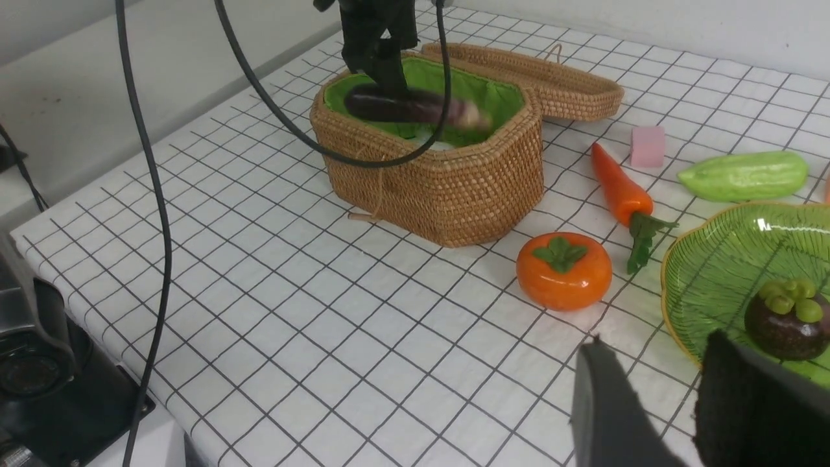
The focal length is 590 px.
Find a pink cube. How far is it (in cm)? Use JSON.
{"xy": [646, 135], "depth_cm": 70.4}
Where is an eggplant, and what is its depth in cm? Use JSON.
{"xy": [373, 106], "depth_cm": 61.8}
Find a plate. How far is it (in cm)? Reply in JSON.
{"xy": [762, 242], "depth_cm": 58.7}
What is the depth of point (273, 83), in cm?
104.5
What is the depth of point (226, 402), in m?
0.571
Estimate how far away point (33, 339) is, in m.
0.459
